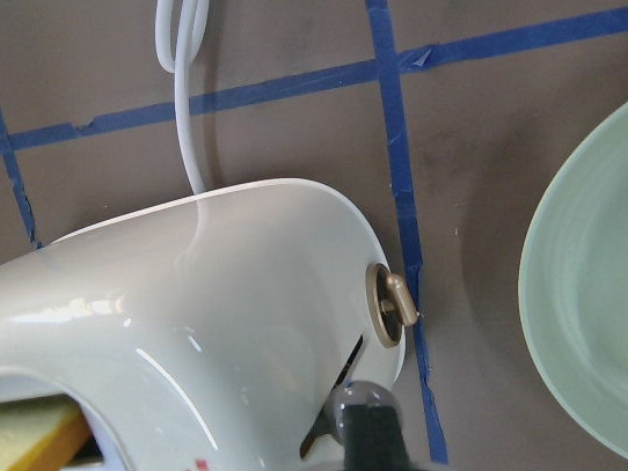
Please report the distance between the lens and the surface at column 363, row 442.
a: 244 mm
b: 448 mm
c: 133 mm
c
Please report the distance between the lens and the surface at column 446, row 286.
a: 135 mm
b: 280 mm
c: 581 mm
b
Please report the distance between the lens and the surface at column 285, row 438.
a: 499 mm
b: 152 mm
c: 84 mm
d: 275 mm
b
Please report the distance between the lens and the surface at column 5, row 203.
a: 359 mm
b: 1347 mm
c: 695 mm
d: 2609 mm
a
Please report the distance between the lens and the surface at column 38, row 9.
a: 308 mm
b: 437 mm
a
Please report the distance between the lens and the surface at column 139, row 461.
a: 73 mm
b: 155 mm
b
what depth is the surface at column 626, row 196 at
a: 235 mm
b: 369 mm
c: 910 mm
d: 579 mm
a
